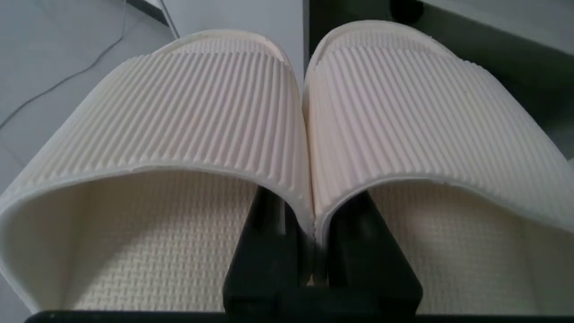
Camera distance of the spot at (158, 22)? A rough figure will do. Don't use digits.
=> nine hundred sixty-one millimetres
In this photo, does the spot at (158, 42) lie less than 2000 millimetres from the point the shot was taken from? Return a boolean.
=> true
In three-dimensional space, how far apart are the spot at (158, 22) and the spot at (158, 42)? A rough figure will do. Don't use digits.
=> one hundred two millimetres
